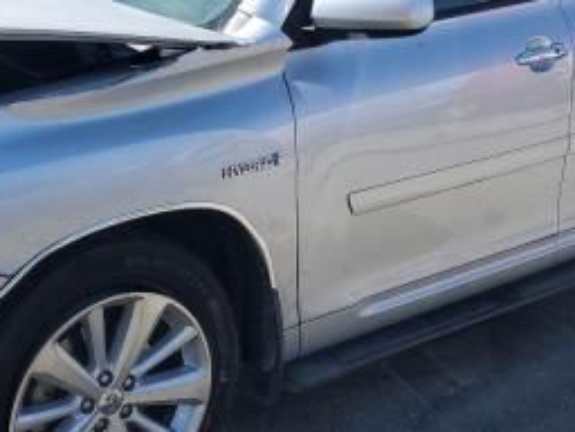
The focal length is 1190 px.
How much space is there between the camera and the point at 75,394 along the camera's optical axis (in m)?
2.85

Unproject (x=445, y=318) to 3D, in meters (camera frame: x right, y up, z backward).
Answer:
(0.49, -0.32, -3.77)

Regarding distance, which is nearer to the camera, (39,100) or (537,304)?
(39,100)

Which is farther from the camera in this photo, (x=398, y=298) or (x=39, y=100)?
(x=398, y=298)

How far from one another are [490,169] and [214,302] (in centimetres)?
110

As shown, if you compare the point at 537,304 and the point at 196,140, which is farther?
the point at 537,304

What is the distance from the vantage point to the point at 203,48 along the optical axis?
2.89 m

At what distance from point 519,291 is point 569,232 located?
0.30 meters

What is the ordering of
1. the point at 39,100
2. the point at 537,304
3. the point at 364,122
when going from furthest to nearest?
1. the point at 537,304
2. the point at 364,122
3. the point at 39,100

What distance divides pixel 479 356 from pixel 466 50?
1.23 m

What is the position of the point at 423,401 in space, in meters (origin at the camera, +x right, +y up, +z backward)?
(0.44, -0.60, -3.89)

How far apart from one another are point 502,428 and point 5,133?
192 cm

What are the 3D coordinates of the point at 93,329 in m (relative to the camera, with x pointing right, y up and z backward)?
(-0.47, -0.27, -2.83)

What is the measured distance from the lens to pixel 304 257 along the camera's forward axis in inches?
126

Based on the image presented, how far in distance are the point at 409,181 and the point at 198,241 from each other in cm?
67

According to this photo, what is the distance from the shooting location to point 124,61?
287 cm

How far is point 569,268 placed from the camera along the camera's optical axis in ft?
14.1

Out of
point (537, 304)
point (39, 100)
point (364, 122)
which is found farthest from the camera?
point (537, 304)

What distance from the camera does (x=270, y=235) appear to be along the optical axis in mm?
3091

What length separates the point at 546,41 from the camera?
3788 millimetres

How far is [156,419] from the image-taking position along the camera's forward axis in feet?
10.1

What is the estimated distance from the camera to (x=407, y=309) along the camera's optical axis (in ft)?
11.9

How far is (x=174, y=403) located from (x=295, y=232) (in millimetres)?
546
